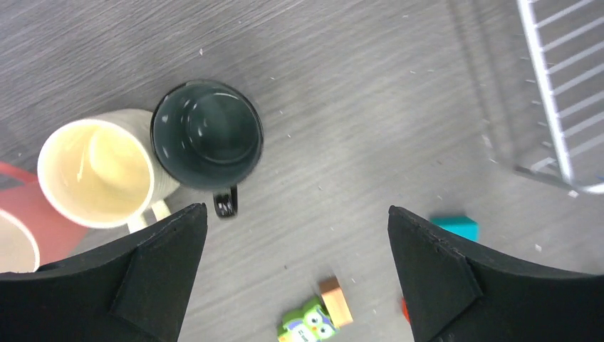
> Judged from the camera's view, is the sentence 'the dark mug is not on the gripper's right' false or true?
True.
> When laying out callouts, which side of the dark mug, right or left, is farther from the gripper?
Left.
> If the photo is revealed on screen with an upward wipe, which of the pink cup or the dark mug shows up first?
The pink cup.
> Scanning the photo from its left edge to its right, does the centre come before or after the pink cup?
After.
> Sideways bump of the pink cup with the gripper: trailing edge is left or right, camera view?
Right.
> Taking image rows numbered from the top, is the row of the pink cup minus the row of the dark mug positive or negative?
Positive.
